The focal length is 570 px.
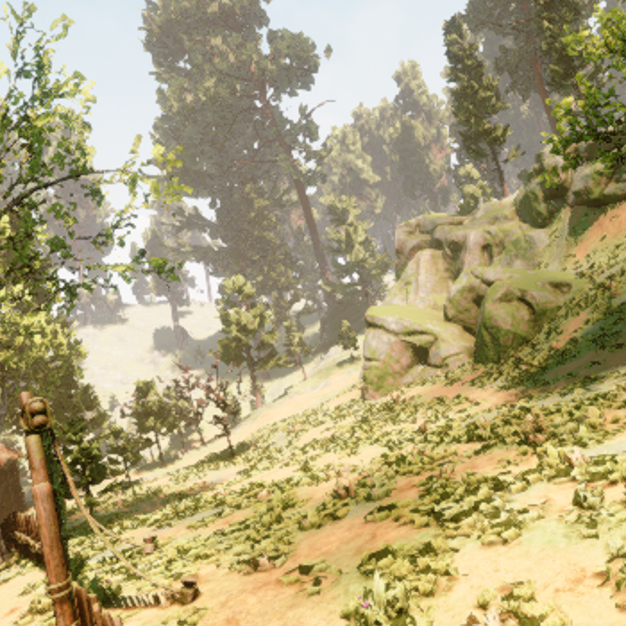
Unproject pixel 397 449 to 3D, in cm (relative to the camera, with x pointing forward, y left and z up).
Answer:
(1678, -260, -402)

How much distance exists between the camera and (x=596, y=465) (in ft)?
30.6

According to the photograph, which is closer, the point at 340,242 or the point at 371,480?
the point at 371,480

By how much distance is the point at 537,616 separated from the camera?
19.3 ft

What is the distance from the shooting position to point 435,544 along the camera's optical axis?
27.3 feet

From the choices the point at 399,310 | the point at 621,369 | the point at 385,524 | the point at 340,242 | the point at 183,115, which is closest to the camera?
the point at 385,524

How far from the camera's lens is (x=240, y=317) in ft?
159

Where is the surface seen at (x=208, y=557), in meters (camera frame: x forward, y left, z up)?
(11.71, 1.92, -4.72)

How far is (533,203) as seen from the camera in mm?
36606

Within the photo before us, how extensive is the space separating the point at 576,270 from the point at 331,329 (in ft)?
158

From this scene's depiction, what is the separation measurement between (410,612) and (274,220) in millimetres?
70120

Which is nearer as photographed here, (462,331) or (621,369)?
(621,369)

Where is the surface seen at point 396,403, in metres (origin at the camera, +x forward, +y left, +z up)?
(27.36, -4.15, -4.32)

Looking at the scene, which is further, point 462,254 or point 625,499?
point 462,254

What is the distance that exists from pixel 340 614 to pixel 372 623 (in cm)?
73

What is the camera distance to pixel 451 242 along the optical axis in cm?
4254

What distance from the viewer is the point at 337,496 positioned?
531 inches

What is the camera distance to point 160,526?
52.2ft

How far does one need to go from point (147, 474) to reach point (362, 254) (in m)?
34.4

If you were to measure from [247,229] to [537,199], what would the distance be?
4994 centimetres

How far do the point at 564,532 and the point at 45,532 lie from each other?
744 centimetres

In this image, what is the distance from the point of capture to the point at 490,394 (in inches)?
800

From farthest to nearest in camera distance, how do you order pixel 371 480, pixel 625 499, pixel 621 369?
pixel 621 369, pixel 371 480, pixel 625 499
